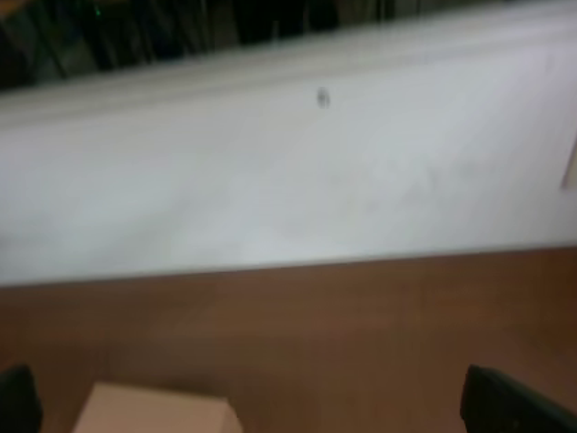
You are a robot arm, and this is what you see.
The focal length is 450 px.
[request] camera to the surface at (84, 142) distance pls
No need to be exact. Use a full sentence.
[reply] The z-distance from the camera to the surface at (84, 142) is 26 inches.
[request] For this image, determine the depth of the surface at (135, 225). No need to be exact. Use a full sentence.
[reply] The surface at (135, 225) sits 31 inches from the camera.
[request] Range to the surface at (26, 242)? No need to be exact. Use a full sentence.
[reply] The surface at (26, 242) is at a depth of 33 inches.
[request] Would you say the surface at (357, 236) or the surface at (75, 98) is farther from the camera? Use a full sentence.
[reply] Measured from the camera, the farther of the surface at (357, 236) and the surface at (75, 98) is the surface at (357, 236).
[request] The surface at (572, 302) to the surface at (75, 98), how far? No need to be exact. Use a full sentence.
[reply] Taking depth into account, the surface at (572, 302) and the surface at (75, 98) are 32 inches apart.
